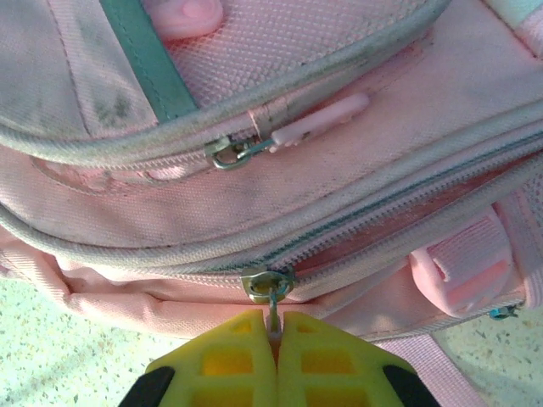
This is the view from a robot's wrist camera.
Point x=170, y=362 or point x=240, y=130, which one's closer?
Point x=170, y=362
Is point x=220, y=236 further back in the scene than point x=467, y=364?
Nope
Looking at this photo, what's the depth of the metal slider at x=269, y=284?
About 9.8 centimetres
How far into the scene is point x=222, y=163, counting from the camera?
About 9.7 centimetres
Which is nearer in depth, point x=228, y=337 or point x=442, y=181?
Point x=228, y=337
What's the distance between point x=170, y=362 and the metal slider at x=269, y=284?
About 3.9 centimetres
